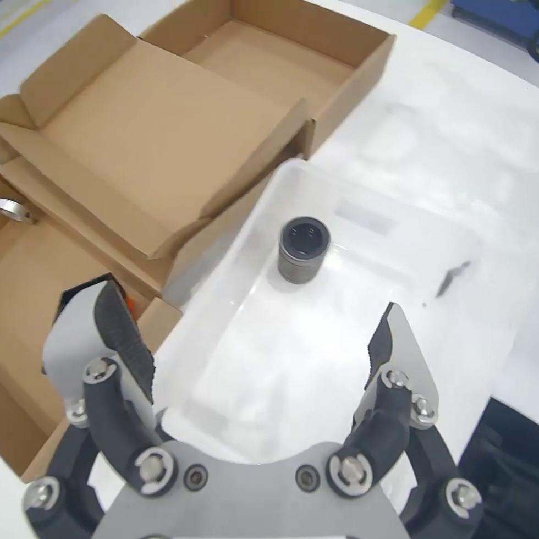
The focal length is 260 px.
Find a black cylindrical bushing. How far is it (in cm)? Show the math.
Location: (303, 249)
Opposite edges: (279, 240), (324, 259)
Size in pixels = sqrt((324 - 279)**2 + (259 - 240)**2) = 49 px
Physical size ~ 4.8 cm
Depth = focal length * physical size / size in pixels = 260 * 4.8 / 49 = 25.5 cm
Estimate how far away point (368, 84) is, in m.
0.364
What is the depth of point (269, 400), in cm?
28.6
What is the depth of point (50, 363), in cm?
8.5
